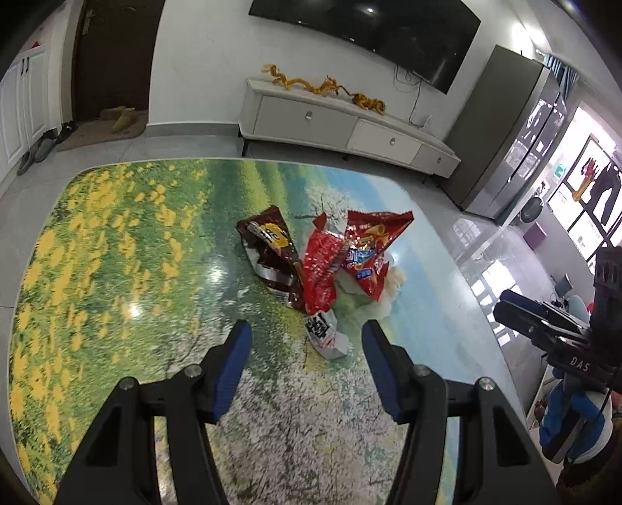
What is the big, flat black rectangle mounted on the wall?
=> A television
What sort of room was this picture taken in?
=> A home living area
please estimate depth for the crumpled red bag at x=323, y=268
(Unit: inches) Tell me briefly.
=> It's roughly 7.1 inches from the lens.
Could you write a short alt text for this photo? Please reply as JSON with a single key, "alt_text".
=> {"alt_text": "Black gripper jaws reach toward a few crumpled snack wrappers on a table with a colourful nature print."}
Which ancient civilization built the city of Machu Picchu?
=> The Inca built Machu Picchu in the 15th century.
Find the distance between the small white wrapper at x=325, y=334 and the camera. (Unit: inches) Tell me briefly.
=> I'd say 6.8 inches.
